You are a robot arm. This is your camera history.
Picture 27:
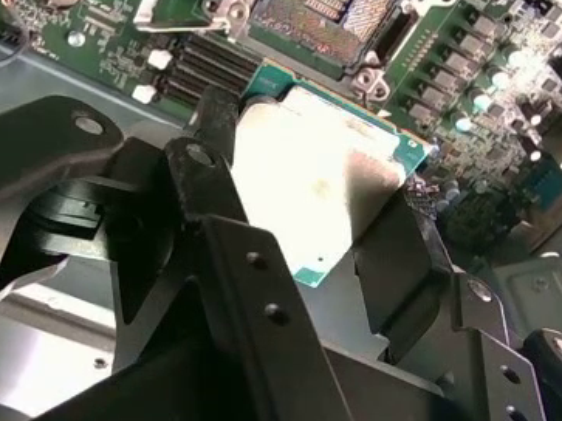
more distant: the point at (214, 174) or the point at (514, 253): The point at (514, 253).
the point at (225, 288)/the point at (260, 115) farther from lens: The point at (260, 115).
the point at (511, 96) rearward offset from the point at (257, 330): 23.7 centimeters.
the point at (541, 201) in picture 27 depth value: 34.0 centimeters.
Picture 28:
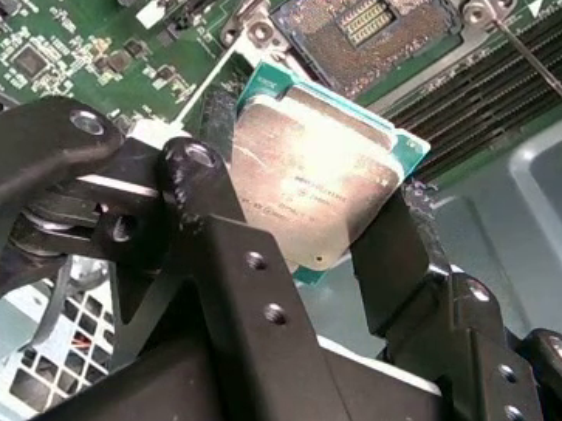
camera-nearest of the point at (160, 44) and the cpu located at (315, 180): The cpu located at (315, 180).
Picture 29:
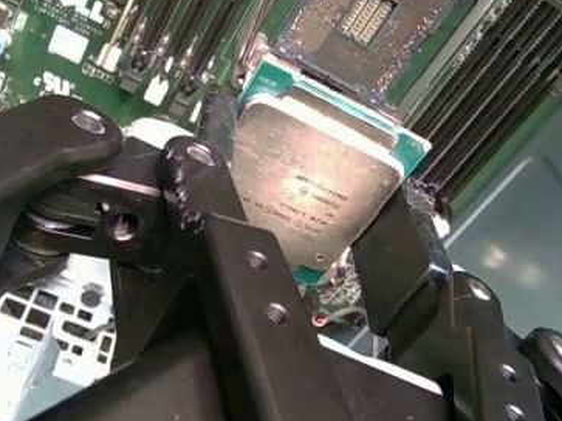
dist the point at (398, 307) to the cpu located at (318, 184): 3.7 centimeters.
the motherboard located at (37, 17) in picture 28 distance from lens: 24.3 centimeters.
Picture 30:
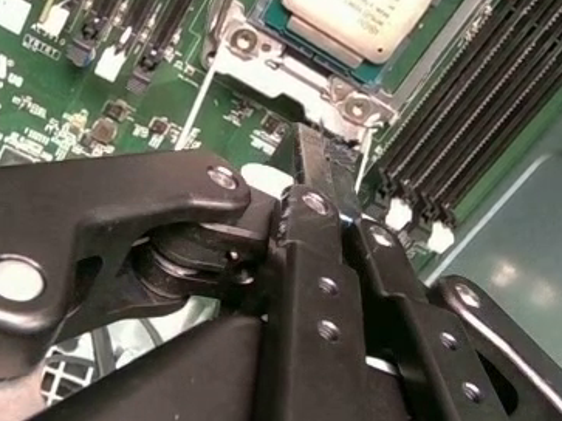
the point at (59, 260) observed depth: 7.6 centimeters.
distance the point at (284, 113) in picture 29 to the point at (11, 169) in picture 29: 6.9 centimeters.
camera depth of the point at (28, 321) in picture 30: 6.7 centimeters.
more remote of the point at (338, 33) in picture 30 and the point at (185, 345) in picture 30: The point at (338, 33) in picture 30.
